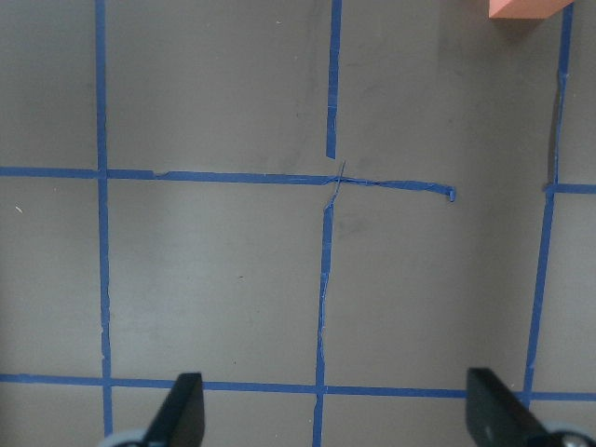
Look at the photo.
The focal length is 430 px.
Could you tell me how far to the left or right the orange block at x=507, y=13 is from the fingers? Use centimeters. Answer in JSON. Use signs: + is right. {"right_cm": 19.1}
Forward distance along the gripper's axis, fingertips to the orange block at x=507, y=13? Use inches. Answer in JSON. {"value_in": 11.6}
